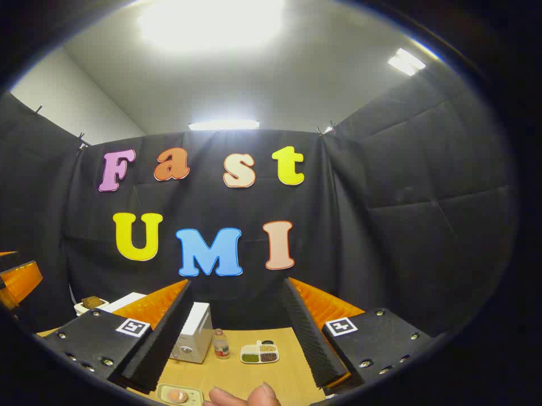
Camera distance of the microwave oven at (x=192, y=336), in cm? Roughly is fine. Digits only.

37

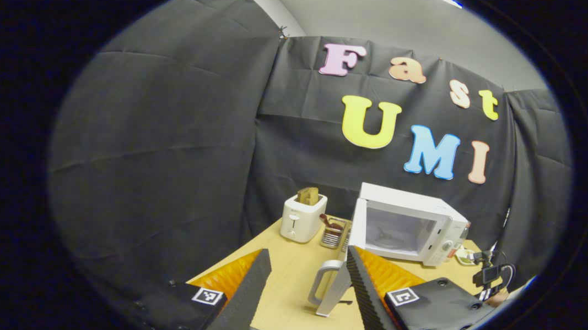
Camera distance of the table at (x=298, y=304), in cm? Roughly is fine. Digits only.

30

